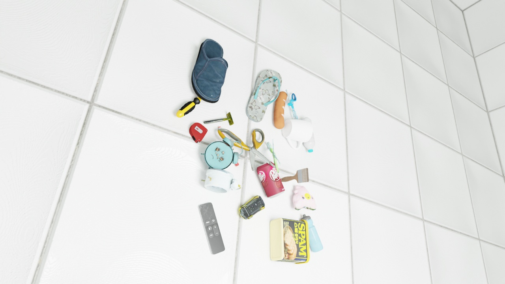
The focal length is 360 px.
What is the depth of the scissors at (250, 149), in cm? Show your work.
Opposite edges: (217, 129), (274, 167)
Actual size across the view ≈ 22.5 cm
Apparent size = √((274 - 217)² + (167 - 129)²) = 69 px
Distance = focal length × actual size / apparent size = 360 × 22.5 / 69 = 117.4 cm
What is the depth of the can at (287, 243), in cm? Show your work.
Opposite edges: (289, 219), (289, 262)
Actual size across the view ≈ 13.6 cm
Apparent size = 262 - 219 = 43 px
Distance = focal length × actual size / apparent size = 360 × 13.6 / 43 = 113.9 cm
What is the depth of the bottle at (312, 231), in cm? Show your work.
Opposite edges: (304, 214), (318, 251)
Actual size across the view ≈ 13.6 cm
Apparent size = √((318 - 304)² + (251 - 214)²) = 40 px
Distance = focal length × actual size / apparent size = 360 × 13.6 / 40 = 122.4 cm
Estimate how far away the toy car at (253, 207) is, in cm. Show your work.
Opposite edges: (240, 215), (262, 200)
Actual size across the view ≈ 8.6 cm
Apparent size = √((262 - 240)² + (215 - 200)²) = 27 px
Distance = focal length × actual size / apparent size = 360 × 8.6 / 27 = 114.7 cm
